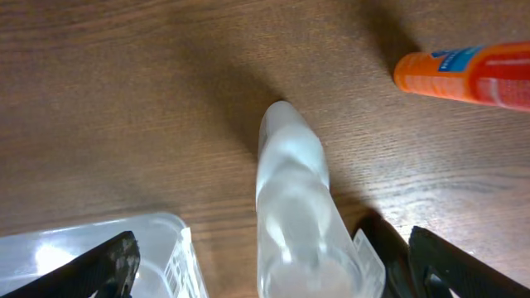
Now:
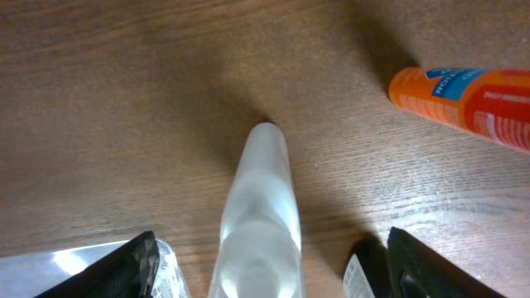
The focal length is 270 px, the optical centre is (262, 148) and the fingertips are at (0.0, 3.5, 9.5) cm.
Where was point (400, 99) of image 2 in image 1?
[405, 80]
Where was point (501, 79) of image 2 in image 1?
[503, 49]
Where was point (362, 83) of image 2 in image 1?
[370, 66]
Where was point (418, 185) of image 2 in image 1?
[418, 163]
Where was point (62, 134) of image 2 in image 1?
[84, 110]
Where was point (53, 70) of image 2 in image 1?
[79, 47]
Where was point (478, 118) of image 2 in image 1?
[481, 84]
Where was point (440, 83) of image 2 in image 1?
[446, 59]
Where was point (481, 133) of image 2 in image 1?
[484, 100]
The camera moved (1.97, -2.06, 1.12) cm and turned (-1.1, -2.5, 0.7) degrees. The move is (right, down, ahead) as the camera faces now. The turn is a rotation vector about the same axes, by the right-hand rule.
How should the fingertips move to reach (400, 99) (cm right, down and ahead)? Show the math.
In image 1: (405, 80)
Lens distortion: small
Without the rotation = (405, 80) rotated by (1.1, 2.5, -0.7) degrees = (420, 71)
Parallax in y = 71 - 99 = -28 px
Pixels from centre = 71 - 148 = -77 px
Depth = (focal length × move down - pixels from centre × move ahead) / parallax = (270 × (-2.06) - (-77) × 1.12) / (-28) = (-556.2 - (-86.24)) / (-28) = -469.96 / (-28) = 16.8 cm
Right of the camera = (x - centre x) × depth / focal length = (400 - 262) × 16.8 / 270 = 8.6 cm
Down from the camera = (y - centre y) × depth / focal length = (99 - 148) × 16.8 / 270 = -3.0 cm
From the fingertips = (right, down, depth) - fingertips = (8.6, -3.0, 16.8) - (0.0, 3.5, 9.5) = (8.6, -6.5, 7.3) cm
Between the fingers? no
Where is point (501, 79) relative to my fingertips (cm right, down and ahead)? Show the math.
In image 1: (503, 49)
Lens distortion: small
Without the rotation = (503, 49) rotated by (1.1, 2.5, -0.7) degrees = (526, 36)
Parallax in y = 36 - 79 = -43 px
Pixels from centre = 36 - 148 = -112 px
Depth = (focal length × move down - pixels from centre × move ahead) / parallax = (270 × (-2.06) - (-112) × 1.12) / (-43) = (-556.2 - (-125.44)) / (-43) = -430.76 / (-43) = 10.0 cm
Right of the camera ≈ 9.0 cm
Down from the camera ≈ -2.6 cm
From the fingertips = (right, down, depth) - fingertips = (9.0, -2.6, 10.0) - (0.0, 3.5, 9.5) = (9.0, -6.1, 0.5) cm
Between the fingers? no
